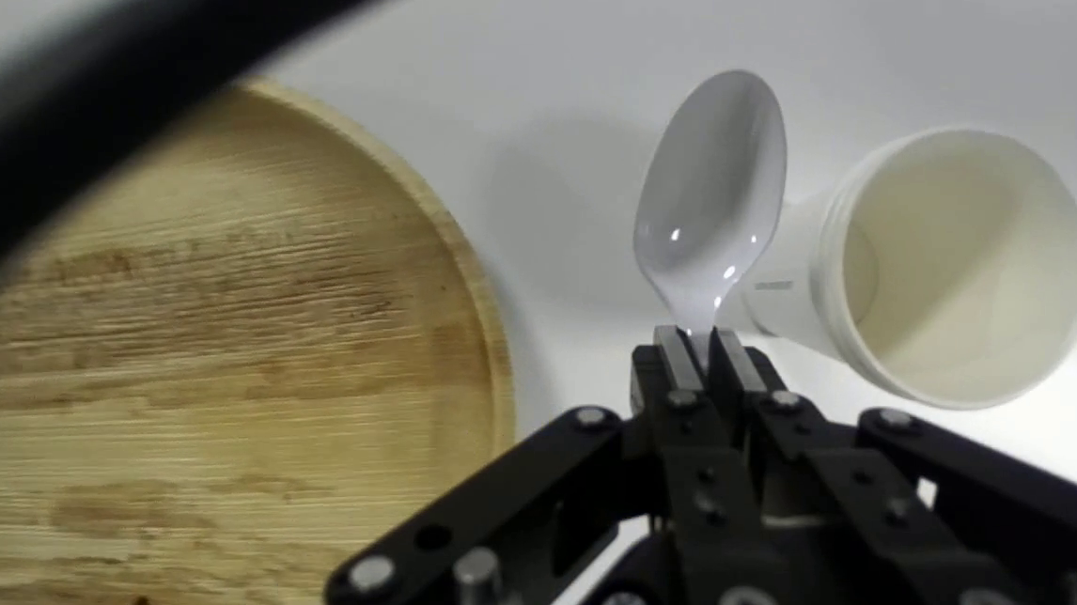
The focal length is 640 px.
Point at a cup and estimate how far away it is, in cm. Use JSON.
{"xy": [964, 264], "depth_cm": 23.4}
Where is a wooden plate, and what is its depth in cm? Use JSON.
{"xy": [260, 379], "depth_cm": 24.6}
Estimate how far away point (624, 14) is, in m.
0.269
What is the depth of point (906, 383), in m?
0.177
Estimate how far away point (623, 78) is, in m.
0.268
